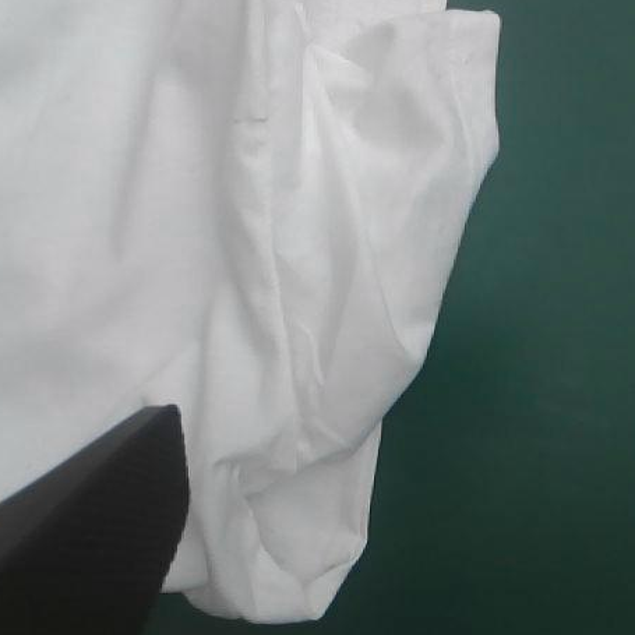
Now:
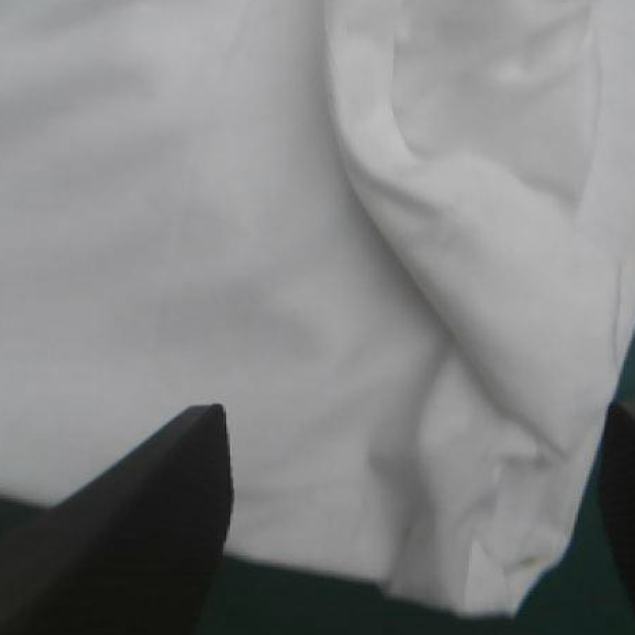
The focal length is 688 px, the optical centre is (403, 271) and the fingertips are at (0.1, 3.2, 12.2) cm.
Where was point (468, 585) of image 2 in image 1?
[256, 594]
